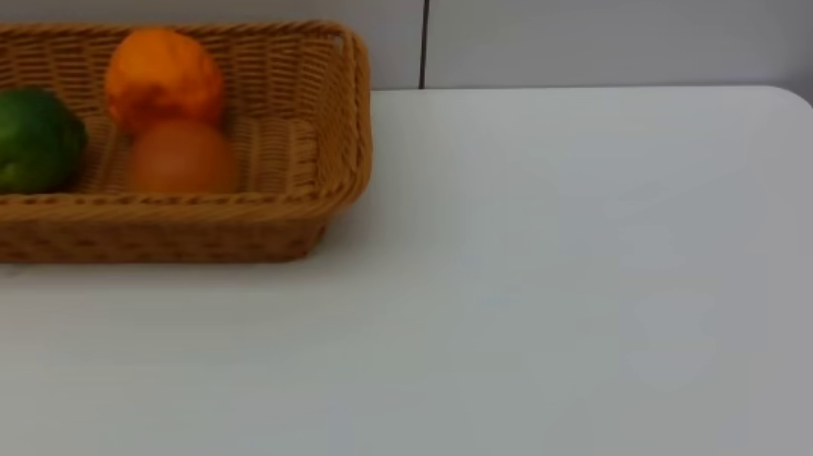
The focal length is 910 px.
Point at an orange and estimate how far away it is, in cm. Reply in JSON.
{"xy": [161, 78], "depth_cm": 56.0}
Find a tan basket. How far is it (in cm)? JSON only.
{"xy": [299, 118], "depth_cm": 64.0}
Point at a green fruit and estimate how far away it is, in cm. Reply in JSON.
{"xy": [12, 141], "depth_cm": 53.5}
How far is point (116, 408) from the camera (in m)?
0.48
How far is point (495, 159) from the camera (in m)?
0.62
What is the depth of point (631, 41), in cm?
65.3
